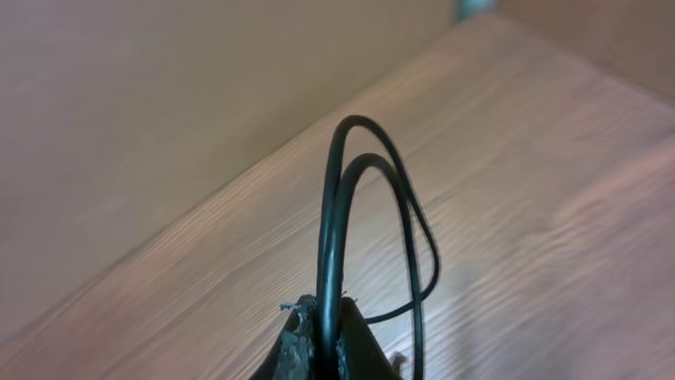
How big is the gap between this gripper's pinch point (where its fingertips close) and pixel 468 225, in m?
0.417

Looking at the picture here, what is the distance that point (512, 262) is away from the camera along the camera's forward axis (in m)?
0.432

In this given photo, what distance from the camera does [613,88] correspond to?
506 millimetres

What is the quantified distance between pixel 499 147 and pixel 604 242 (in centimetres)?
18.0

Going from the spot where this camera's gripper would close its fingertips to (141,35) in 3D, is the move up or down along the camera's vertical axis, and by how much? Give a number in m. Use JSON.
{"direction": "up", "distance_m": 0.211}

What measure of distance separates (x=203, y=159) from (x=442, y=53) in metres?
0.464

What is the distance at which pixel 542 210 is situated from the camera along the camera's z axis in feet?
1.481

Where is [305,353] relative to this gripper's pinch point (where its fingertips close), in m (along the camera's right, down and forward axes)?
(-0.005, -0.005, -0.032)

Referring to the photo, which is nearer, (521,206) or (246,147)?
(521,206)

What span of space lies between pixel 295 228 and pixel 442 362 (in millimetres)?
273

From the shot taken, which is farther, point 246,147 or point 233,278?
point 246,147

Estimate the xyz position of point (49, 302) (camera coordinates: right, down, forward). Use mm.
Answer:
(-487, 194, 577)

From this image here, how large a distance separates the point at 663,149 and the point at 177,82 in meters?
0.648

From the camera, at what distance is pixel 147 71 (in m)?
0.418

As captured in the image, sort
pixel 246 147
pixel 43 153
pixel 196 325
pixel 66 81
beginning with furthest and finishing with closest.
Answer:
pixel 246 147
pixel 196 325
pixel 43 153
pixel 66 81

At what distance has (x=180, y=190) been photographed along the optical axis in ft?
1.869

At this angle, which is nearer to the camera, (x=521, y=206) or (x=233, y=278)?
(x=521, y=206)

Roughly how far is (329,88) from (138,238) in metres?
0.421

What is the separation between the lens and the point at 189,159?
539mm

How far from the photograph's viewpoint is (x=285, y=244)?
1.736 feet

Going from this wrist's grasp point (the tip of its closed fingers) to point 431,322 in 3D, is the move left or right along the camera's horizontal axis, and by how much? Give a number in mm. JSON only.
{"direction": "right", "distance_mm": 122}

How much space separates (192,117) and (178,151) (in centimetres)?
6.1

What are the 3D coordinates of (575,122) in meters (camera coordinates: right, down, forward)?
(0.353, -0.096, 0.497)

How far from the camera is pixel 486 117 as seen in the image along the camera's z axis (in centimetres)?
53.9

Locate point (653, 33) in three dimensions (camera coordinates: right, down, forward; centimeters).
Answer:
(41.4, -20.1, 44.1)

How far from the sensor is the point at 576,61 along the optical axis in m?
0.544

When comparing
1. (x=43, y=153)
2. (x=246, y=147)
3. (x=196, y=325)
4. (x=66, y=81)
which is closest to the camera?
(x=66, y=81)
